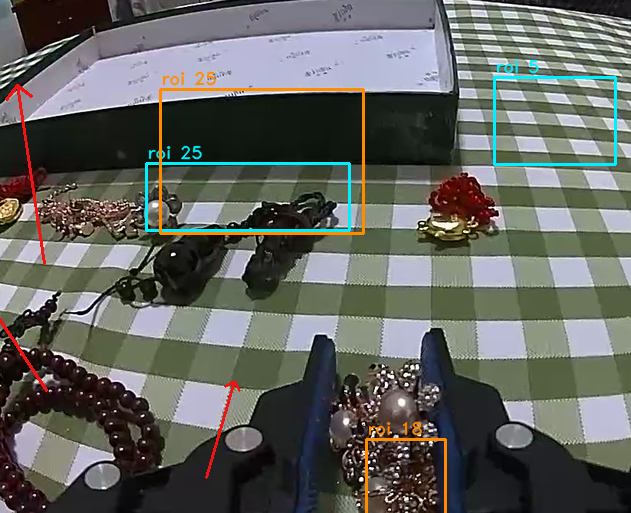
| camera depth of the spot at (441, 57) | 26.2 cm |
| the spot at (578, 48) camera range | 30.5 cm |
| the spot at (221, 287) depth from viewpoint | 16.4 cm |
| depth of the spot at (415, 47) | 31.1 cm |
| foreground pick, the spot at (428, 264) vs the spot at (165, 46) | The spot at (428, 264) |
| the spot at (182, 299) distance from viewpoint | 16.3 cm |
